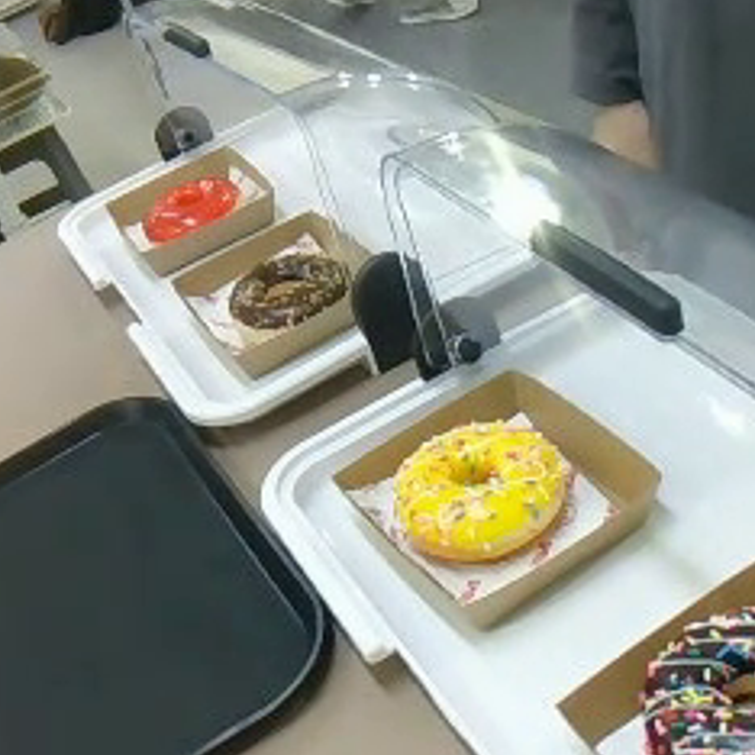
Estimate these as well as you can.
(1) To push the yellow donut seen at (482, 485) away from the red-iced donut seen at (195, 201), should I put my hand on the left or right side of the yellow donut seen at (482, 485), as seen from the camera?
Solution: left
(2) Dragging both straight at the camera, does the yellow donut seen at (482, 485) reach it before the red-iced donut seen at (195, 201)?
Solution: yes
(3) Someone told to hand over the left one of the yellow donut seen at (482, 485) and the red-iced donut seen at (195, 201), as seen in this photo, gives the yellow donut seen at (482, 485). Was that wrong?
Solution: yes
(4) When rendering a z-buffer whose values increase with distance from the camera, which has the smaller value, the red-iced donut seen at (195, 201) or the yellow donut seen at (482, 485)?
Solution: the yellow donut
